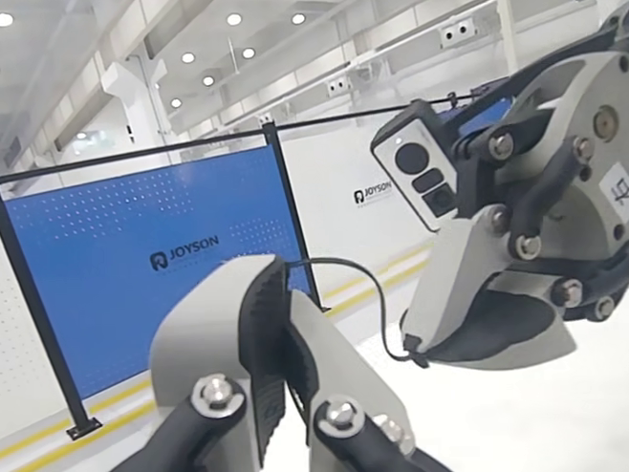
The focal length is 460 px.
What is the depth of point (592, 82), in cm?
14.2
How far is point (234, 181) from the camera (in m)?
2.431
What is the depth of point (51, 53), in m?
5.423
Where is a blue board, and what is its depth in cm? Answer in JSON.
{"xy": [115, 251], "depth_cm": 209.4}
